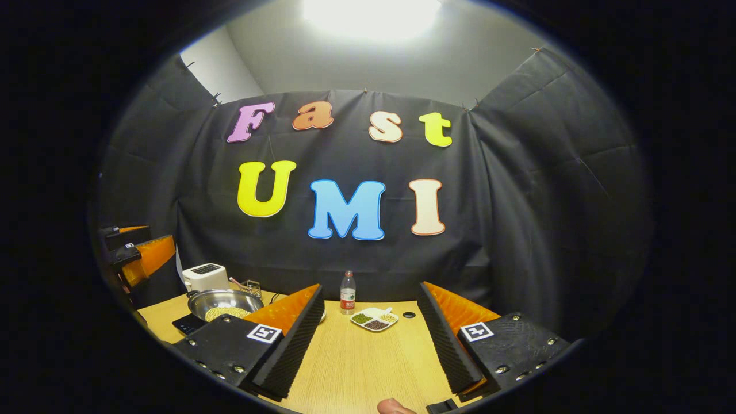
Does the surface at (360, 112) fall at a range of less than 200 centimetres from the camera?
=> yes
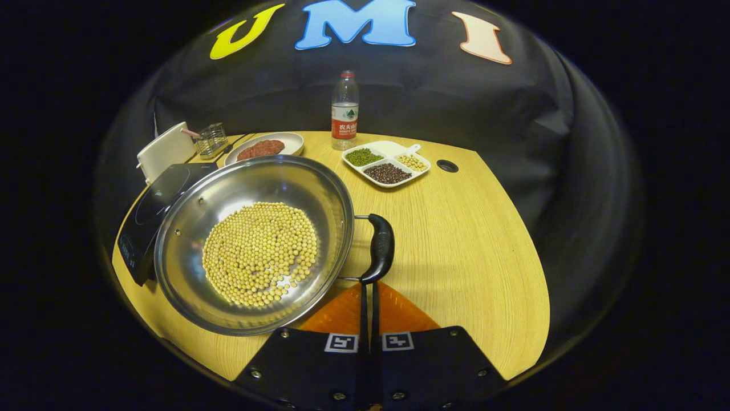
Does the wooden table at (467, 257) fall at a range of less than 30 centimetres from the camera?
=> yes
